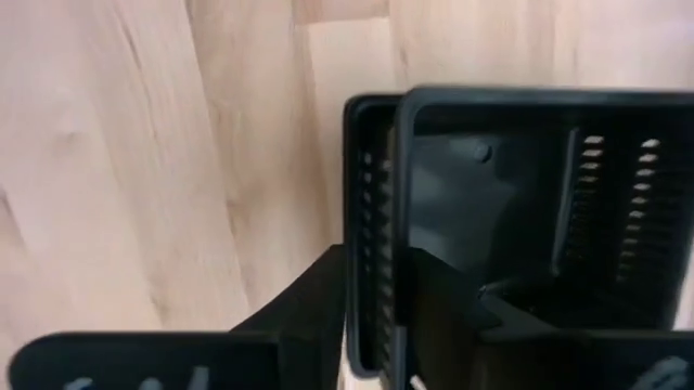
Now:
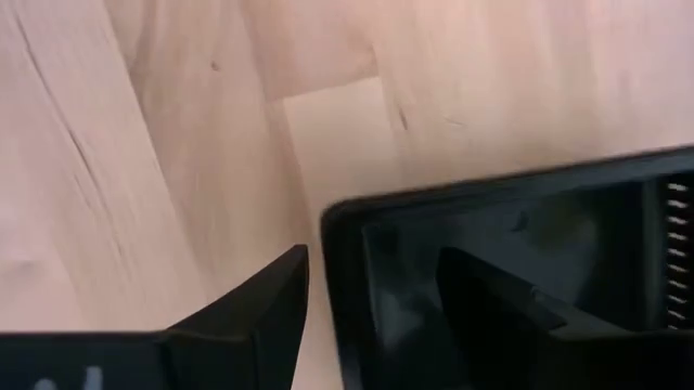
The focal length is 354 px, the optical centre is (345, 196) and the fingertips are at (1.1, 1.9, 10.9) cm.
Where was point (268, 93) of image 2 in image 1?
[296, 17]
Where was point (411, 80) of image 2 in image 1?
[414, 26]
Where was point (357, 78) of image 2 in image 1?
[371, 15]
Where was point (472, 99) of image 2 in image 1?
[459, 49]
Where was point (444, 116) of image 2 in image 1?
[435, 59]
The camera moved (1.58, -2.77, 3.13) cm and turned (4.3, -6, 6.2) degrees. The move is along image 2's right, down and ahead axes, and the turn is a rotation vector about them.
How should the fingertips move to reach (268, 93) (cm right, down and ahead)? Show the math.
Same point in image 1: (296, 17)
Lens distortion: small
Without the rotation = (296, 17) rotated by (-4.3, 6, -6.2) degrees = (318, 55)
Parallax in x = 318 - 268 = 50 px
Pixels from centre = 318 - 345 = -27 px
Depth = (focal length * move right - pixels from centre * move ahead) / parallax = (354 * 1.58 - (-27) * 3.13) / 50 = (559.32 - (-84.51)) / 50 = 643.83 / 50 = 12.9 cm
Right of the camera = (x - centre x) * depth / focal length = (268 - 345) * 12.9 / 354 = -2.8 cm
Down from the camera = (y - centre y) * depth / focal length = (93 - 196) * 12.9 / 354 = -3.8 cm
From the fingertips = (right, down, depth) - fingertips = (-2.8, -3.8, 12.9) - (1.1, 1.9, 10.9) = (-3.9, -5.7, 2.0) cm
Would closing now pinch that exact spot? no
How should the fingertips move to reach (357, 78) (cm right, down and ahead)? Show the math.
Same point in image 1: (371, 15)
Lens distortion: small
Without the rotation = (371, 15) rotated by (-4.3, 6, -6.2) degrees = (389, 42)
Parallax in y = 42 - 78 = -36 px
Pixels from centre = 42 - 196 = -154 px
Depth = (focal length * move down - pixels from centre * move ahead) / parallax = (354 * (-2.77) - (-154) * 3.13) / (-36) = (-980.58 - (-482.02)) / (-36) = -498.56 / (-36) = 13.8 cm
Right of the camera = (x - centre x) * depth / focal length = (357 - 345) * 13.8 / 354 = 0.5 cm
Down from the camera = (y - centre y) * depth / focal length = (78 - 196) * 13.8 / 354 = -4.6 cm
From the fingertips = (right, down, depth) - fingertips = (0.5, -4.6, 13.8) - (1.1, 1.9, 10.9) = (-0.6, -6.5, 2.9) cm
Would closing now pinch that exact spot? no
